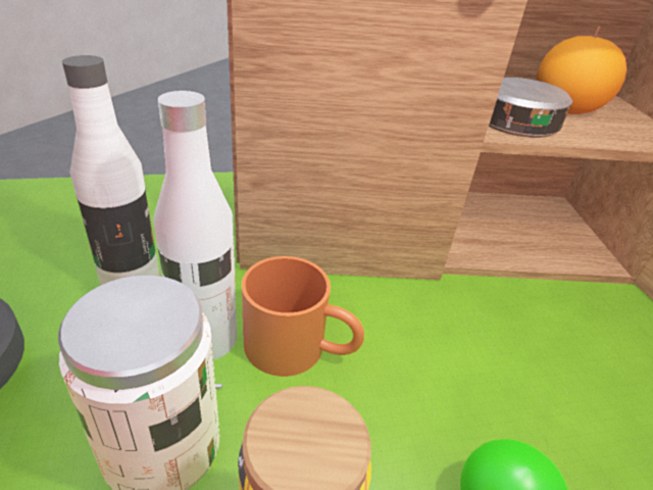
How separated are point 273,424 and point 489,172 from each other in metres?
0.55

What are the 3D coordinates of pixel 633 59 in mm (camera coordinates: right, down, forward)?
(367, -222, 578)

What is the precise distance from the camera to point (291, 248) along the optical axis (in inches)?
19.82

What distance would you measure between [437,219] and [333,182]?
117 mm

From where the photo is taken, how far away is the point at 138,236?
0.43 m

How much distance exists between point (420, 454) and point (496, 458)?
0.08 m

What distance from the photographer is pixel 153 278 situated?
0.971ft

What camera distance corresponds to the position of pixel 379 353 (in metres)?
0.44

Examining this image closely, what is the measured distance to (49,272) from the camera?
49.1cm

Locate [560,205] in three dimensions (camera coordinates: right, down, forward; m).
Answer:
(0.334, -0.056, 0.683)

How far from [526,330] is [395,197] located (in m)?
0.19

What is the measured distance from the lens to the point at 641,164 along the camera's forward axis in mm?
555

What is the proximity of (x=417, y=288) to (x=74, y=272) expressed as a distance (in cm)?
37.9

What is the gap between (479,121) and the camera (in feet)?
1.39

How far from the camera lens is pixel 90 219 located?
40.7 cm

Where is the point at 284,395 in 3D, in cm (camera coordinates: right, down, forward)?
(-2.2, 7.7, 23.7)

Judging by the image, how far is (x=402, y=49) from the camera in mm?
384
